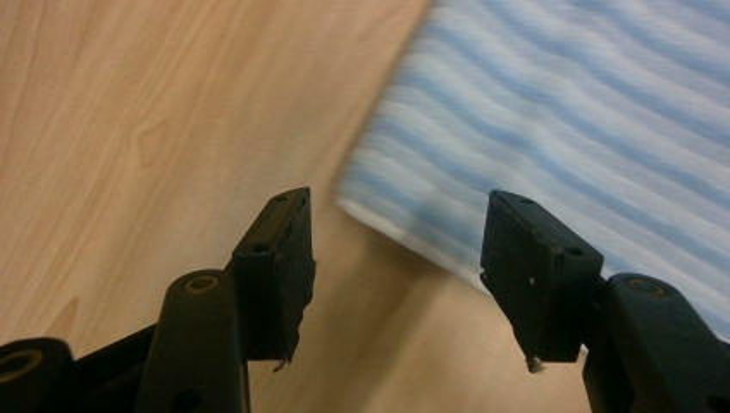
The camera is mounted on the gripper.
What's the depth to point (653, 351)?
About 5.4 cm.
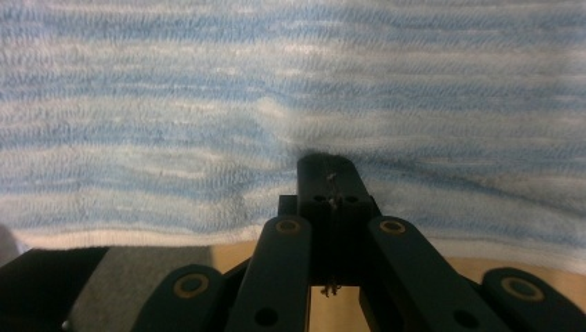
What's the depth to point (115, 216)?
About 11.9 cm.
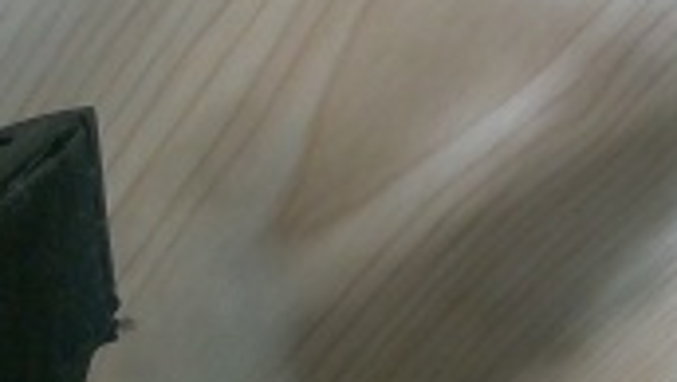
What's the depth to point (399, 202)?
About 11.8 cm.
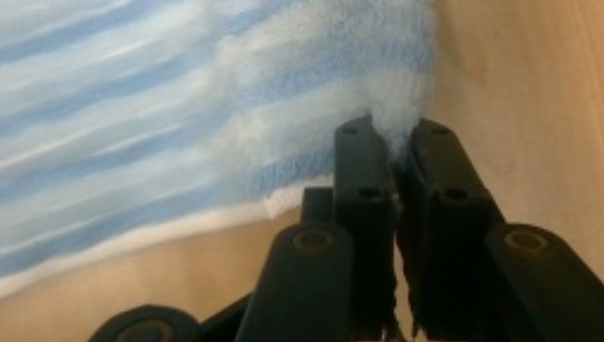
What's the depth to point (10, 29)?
About 15.1 cm.
